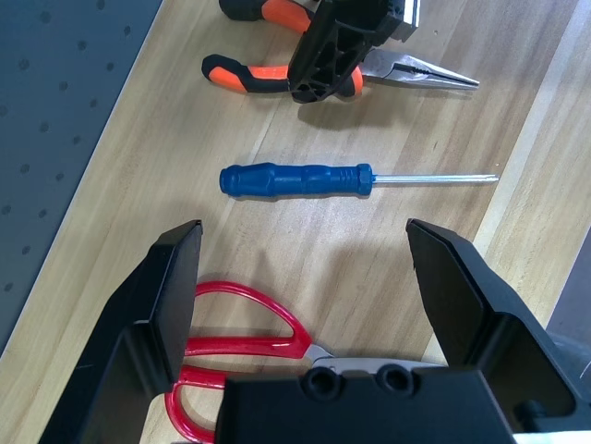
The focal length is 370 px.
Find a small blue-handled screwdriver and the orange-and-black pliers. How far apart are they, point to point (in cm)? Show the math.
Small blue-handled screwdriver: pixel (261, 179), depth: about 21.1 cm
Orange-and-black pliers: pixel (224, 71), depth: about 22.5 cm
Gap in the image plane: about 7.3 cm
Depth gap = 22.5 - 21.1 = 1.4 cm
Total distance = sqrt(gap in the image plane^2 + depth gap^2) = sqrt(7.3^2 + 1.4^2) = 7.4 cm
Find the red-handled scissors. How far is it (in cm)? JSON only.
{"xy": [298, 346], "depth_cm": 21.2}
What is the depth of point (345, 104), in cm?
21.9
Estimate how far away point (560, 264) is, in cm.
19.3
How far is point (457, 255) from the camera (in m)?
0.098
